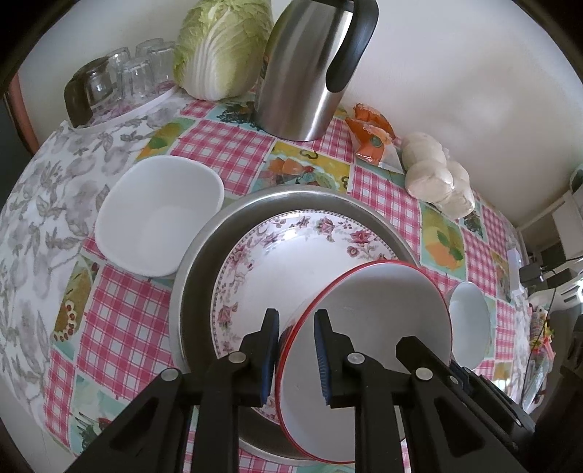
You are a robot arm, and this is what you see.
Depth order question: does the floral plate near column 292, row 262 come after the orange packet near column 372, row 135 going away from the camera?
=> No.
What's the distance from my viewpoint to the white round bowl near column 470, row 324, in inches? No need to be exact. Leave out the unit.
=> 9
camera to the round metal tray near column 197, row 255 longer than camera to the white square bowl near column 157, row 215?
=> No.
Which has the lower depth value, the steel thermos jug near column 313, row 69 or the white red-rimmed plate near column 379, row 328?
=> white red-rimmed plate
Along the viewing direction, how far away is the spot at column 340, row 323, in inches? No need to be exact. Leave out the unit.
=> 5
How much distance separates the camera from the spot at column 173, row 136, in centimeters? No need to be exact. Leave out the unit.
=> 25
